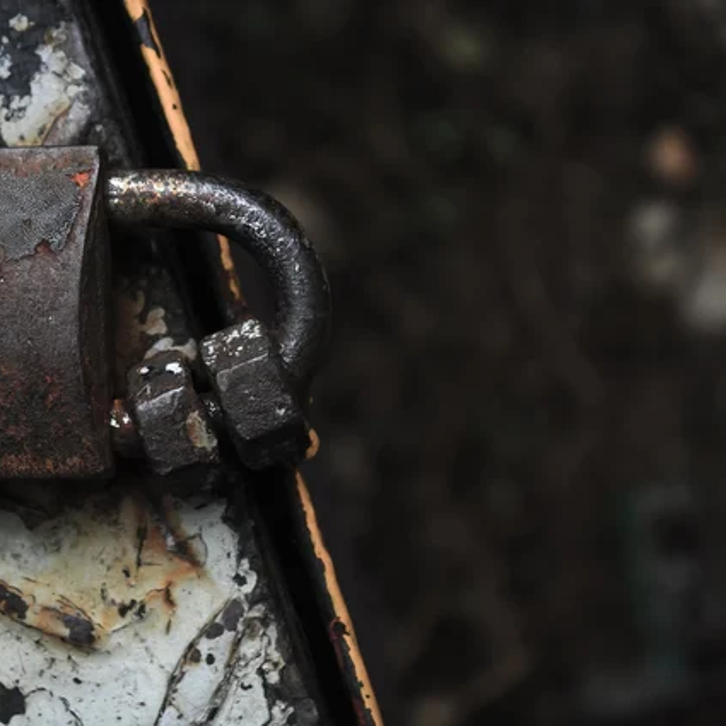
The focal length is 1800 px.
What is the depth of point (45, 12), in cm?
28.8
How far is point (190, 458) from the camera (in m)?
0.27
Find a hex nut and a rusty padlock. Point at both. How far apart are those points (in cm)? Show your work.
Hex nut: pixel (255, 397), depth ≈ 27.1 cm
Rusty padlock: pixel (31, 322), depth ≈ 26.9 cm
Difference across the image ≈ 3.5 cm
Depth difference = 27.1 - 26.9 = 0.2 cm
Total distance = sqrt(difference across the image^2 + depth difference^2) = sqrt(3.5^2 + 0.2^2) = 3.5 cm
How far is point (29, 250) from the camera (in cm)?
27.1
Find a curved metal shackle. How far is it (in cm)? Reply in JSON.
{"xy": [250, 234], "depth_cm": 27.6}
